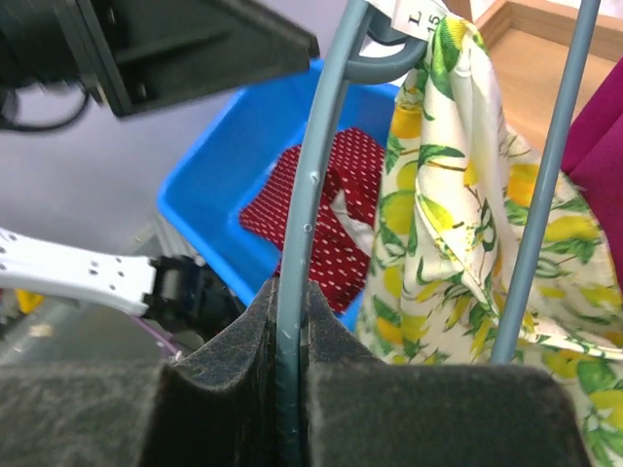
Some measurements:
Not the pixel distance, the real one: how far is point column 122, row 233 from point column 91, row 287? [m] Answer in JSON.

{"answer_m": 0.355}

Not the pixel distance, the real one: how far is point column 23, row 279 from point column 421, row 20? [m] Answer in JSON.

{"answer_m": 0.487}

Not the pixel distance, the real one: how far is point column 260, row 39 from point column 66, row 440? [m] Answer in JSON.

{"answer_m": 0.178}

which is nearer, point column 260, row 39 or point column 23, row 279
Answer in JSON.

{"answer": "point column 260, row 39"}

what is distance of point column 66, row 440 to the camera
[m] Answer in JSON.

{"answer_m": 0.030}

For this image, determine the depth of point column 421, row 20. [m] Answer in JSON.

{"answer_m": 0.120}

